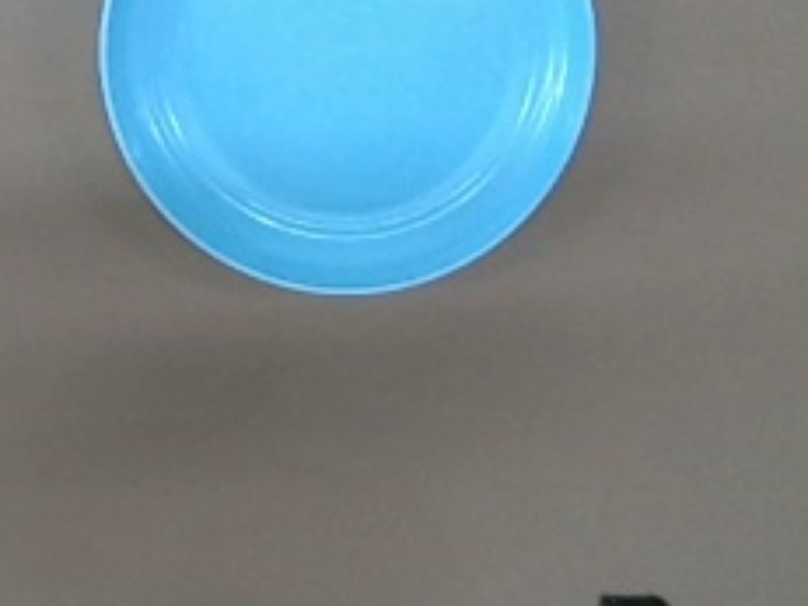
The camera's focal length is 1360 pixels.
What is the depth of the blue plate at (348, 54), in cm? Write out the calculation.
True size ≈ 19.9 cm
Opposite edges: (99, 50), (596, 50)
Apparent size = 596 - 99 = 497 px
Distance = focal length * true size / apparent size = 1360 * 19.9 / 497 = 54.5 cm
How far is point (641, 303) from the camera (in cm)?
58.6
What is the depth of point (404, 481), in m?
0.598
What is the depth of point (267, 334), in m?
0.587
